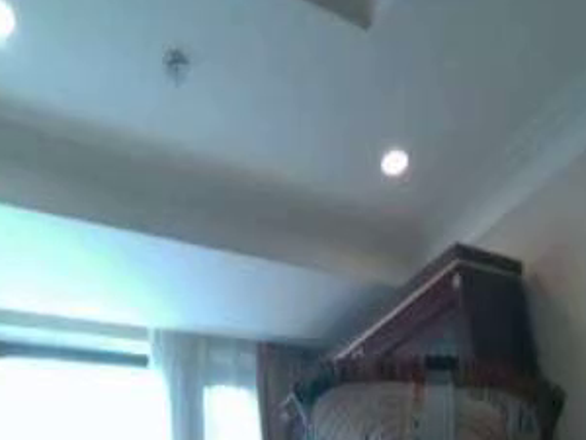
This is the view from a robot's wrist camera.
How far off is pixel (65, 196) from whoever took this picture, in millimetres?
around 2680 millimetres

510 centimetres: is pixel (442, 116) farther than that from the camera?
no

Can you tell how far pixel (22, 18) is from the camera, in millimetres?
around 2279 millimetres

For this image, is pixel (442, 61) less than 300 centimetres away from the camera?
yes

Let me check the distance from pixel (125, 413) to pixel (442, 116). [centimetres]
around 214.1 centimetres

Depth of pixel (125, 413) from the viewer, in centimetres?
around 363.9 centimetres

